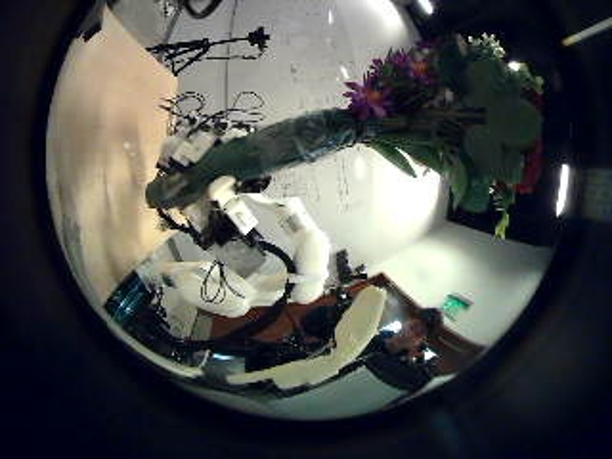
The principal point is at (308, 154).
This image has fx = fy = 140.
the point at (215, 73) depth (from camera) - 102.7 cm
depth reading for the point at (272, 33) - 113.4 cm
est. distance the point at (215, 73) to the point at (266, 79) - 48.4 cm
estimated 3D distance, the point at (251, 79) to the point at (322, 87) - 61.9 cm
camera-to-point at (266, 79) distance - 112.1 cm
